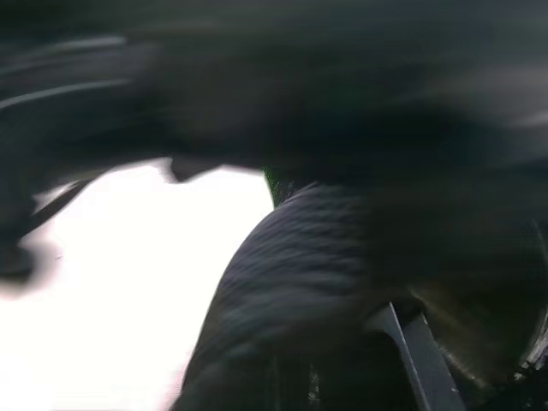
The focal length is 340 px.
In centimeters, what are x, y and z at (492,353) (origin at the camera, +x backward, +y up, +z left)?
(-6.9, -3.1, -4.6)

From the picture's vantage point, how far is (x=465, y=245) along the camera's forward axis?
0.077 m

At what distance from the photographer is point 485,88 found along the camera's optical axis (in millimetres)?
98

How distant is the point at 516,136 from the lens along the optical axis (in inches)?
3.74

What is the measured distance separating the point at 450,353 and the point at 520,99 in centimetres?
7.6

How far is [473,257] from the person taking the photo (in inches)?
2.99

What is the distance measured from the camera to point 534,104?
9.8 cm

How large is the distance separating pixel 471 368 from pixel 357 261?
0.030m

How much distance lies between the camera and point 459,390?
0.187ft

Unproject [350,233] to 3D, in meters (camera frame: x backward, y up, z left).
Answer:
(-0.079, -0.006, -0.019)

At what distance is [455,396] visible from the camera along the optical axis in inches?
2.24

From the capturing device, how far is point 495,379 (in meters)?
0.063

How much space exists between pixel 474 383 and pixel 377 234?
0.110 ft

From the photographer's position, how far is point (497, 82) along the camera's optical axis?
0.098 metres

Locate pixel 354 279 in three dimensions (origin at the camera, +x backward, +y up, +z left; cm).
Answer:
(-6.9, -1.5, -1.7)
